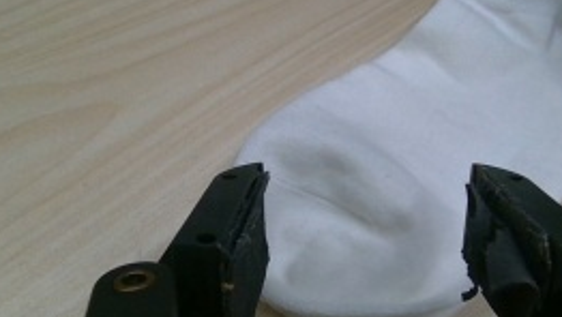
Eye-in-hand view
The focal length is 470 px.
Work out how much farther the point at [397, 183] lies from the camera than the point at [230, 213] does.
Options: 0.04 m | 0.06 m
Answer: 0.04 m
How much distance separates the camera from the sock at [410, 178]?
Options: 0.12 m | 0.27 m
Answer: 0.12 m
How far is the sock at [410, 178] from the point at [442, 61]?
Options: 0.04 m | 0.07 m
Answer: 0.07 m
Checking: how far is the point at [254, 48] from my camera right now?
Options: 0.18 m | 0.34 m | 0.05 m | 0.10 m
Answer: 0.18 m
The point at [123, 183] and the point at [505, 48]: which one is nearer to the camera?
Options: the point at [123, 183] | the point at [505, 48]
Answer: the point at [123, 183]
